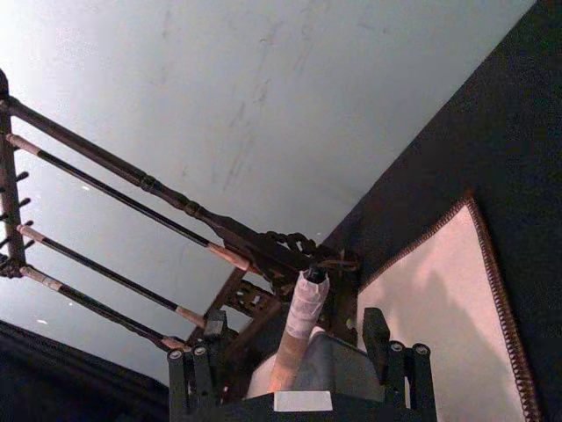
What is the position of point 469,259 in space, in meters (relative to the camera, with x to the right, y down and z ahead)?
(0.108, 0.028, 0.196)

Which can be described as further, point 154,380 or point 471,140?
point 154,380

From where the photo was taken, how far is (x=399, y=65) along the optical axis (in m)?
0.334

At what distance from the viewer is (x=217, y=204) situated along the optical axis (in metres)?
0.513

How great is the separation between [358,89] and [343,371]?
27.6 centimetres

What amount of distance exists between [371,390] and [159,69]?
38.6cm

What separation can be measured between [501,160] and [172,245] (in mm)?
511

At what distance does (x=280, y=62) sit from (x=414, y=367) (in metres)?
0.320

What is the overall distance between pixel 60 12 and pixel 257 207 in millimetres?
326

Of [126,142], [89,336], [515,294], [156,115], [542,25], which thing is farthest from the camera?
[89,336]

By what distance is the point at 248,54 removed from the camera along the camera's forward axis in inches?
14.33

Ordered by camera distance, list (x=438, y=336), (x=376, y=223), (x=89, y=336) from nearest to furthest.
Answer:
1. (x=438, y=336)
2. (x=376, y=223)
3. (x=89, y=336)

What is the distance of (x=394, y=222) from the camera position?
0.317 m

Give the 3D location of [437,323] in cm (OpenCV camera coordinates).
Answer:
(9.1, 6.4, 19.6)

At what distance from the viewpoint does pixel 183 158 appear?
0.474 metres

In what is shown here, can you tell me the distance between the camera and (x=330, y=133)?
1.305ft

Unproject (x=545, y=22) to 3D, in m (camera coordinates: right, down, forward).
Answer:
(0.191, -0.135, 0.246)

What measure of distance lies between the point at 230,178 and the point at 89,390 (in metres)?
0.883

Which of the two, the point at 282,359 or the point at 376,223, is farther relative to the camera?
the point at 376,223

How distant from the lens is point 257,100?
395mm

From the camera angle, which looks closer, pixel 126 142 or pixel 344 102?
pixel 344 102

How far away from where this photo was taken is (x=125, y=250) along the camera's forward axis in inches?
25.31

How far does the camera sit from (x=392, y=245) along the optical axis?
298mm
